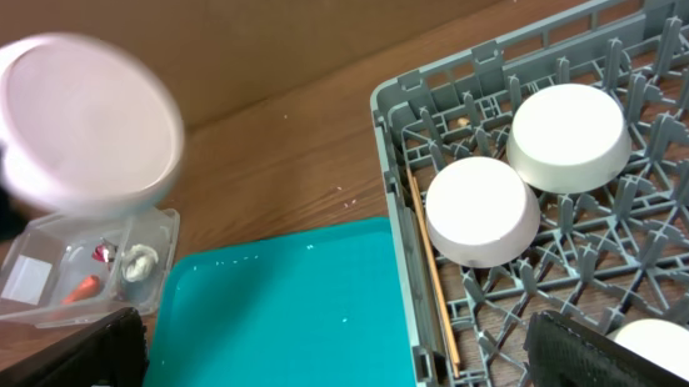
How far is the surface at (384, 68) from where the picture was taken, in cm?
approx. 68.2cm
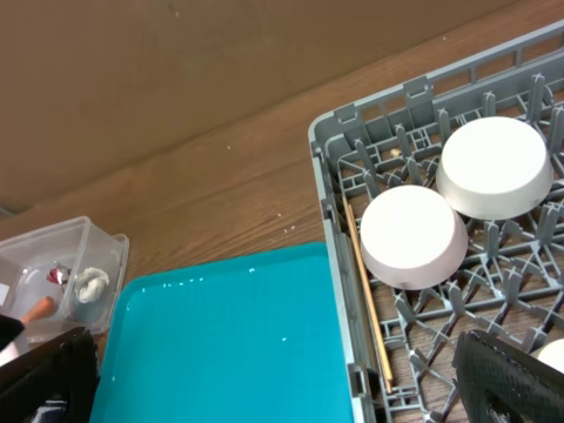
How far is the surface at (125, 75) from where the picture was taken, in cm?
approx. 66.8cm
